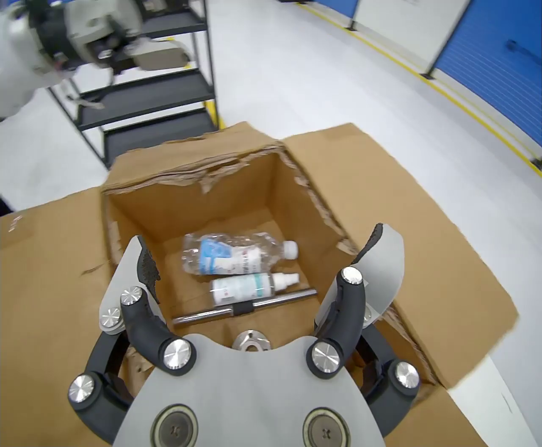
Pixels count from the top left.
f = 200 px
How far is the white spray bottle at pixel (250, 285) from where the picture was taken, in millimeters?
300 millimeters
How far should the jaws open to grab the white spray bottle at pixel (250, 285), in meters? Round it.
0.04 meters
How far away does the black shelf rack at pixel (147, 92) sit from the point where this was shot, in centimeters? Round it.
122 centimeters
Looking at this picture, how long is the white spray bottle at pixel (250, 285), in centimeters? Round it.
13 centimeters
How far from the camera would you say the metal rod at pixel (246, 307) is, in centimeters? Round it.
30 centimeters
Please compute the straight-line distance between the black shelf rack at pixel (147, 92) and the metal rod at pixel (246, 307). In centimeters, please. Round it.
144 centimeters
